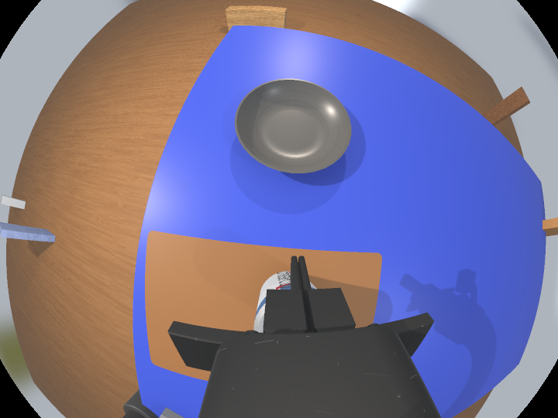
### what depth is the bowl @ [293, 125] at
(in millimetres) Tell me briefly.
The bowl @ [293, 125] sits about 286 mm away.

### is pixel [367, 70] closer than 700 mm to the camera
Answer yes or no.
yes

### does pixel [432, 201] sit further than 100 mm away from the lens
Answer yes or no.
yes

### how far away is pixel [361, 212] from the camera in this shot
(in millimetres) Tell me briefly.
Roughly 273 mm.

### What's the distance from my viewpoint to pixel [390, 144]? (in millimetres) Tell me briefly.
Close to 296 mm.

